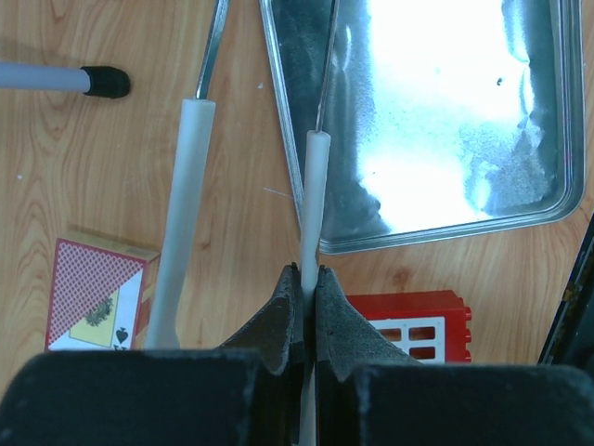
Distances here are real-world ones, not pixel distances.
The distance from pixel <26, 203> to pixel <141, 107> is 0.11 m.
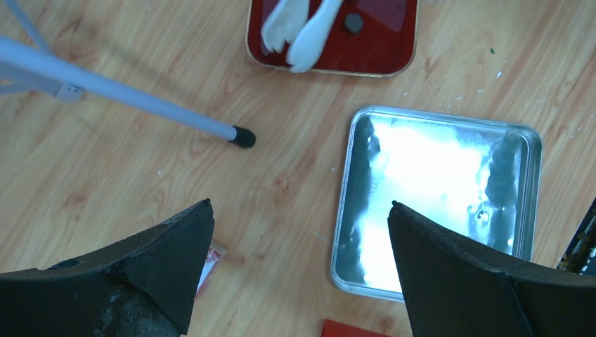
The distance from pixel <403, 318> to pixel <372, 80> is 0.24 m.
